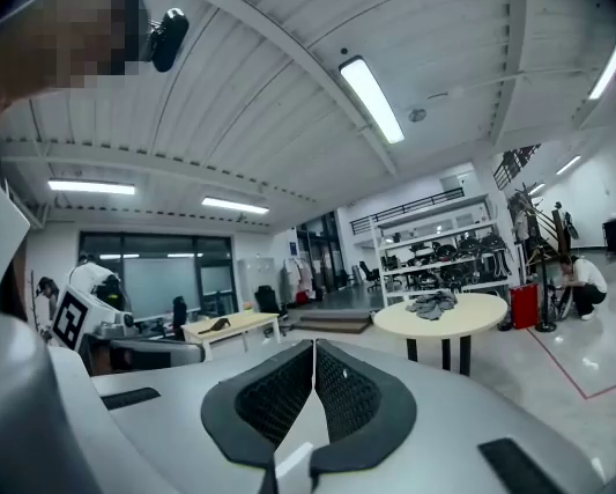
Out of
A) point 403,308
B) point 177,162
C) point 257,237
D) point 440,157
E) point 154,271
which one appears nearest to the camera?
point 403,308

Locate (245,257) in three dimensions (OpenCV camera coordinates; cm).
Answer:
(-173.7, 27.9, 469.9)

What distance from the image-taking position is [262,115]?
1.644 meters

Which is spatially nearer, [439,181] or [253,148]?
[253,148]

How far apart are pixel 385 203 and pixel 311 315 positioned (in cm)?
687.6

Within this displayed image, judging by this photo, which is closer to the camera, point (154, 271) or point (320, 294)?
point (154, 271)

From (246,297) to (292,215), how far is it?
2.487 meters

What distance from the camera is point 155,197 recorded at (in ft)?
8.512

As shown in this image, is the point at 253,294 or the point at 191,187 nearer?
the point at 191,187

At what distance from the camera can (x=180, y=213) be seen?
342.8 centimetres

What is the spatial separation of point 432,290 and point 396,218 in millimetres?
1282

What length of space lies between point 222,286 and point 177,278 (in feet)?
3.784

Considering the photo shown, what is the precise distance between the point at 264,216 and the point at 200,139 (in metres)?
2.981

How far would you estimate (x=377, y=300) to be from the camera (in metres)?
4.266

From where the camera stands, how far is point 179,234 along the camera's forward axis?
3.868m

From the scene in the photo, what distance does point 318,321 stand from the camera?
12.753 ft

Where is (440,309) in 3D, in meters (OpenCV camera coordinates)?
(0.971, 0.445, 1.035)

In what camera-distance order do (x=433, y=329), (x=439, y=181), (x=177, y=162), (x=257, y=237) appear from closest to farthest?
(x=433, y=329), (x=177, y=162), (x=257, y=237), (x=439, y=181)

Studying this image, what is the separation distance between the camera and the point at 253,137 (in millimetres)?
1941

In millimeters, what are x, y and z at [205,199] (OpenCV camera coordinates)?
(-1575, -741, 2435)

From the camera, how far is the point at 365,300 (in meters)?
4.561

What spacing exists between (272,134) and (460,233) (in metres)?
2.978

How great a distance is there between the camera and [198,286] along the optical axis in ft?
12.512
